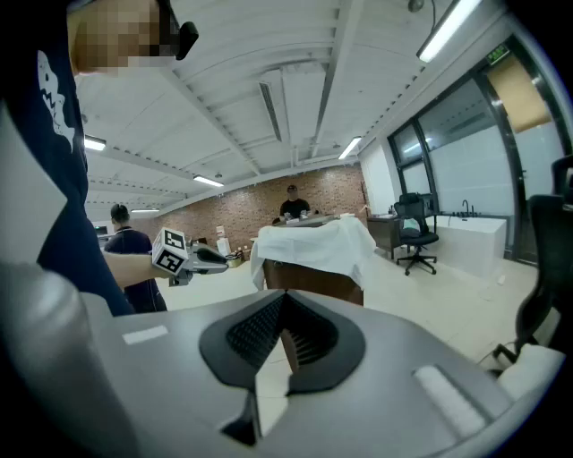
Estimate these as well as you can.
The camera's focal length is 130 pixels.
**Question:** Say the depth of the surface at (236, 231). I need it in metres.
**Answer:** 4.520 metres

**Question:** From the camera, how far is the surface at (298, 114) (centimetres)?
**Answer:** 164.7 centimetres

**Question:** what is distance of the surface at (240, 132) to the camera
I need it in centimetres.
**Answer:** 219.7 centimetres

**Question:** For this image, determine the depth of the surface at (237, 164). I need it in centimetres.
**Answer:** 342.1 centimetres

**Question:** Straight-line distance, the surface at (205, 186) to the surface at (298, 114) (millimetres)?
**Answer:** 3954 millimetres

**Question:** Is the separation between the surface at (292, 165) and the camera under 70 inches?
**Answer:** No

